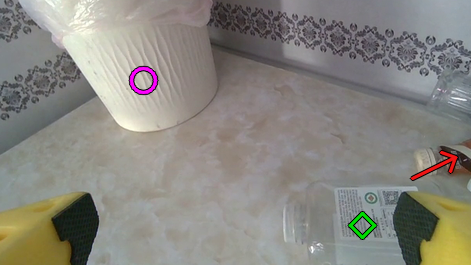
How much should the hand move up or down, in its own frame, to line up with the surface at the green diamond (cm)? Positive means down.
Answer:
17.6
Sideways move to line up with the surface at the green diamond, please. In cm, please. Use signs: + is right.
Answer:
11.5
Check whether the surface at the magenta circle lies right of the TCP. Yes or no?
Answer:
No.
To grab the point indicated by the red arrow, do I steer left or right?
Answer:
right
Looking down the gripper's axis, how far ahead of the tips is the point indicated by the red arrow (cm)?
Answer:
21.9
